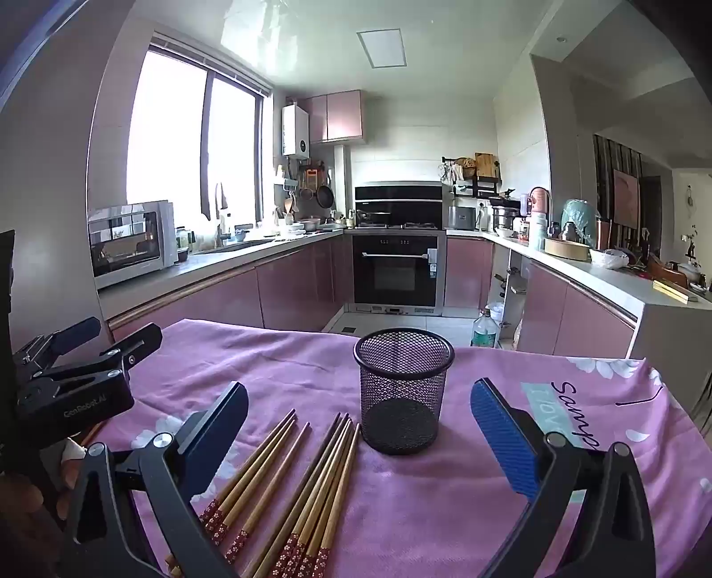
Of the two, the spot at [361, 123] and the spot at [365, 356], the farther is the spot at [361, 123].
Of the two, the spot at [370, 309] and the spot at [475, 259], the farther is the spot at [370, 309].
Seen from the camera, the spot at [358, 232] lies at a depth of 2.3 m.
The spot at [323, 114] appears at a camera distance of 2.3 m.
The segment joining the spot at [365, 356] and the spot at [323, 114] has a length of 2.9 m.
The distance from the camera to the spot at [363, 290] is 2.5 m.
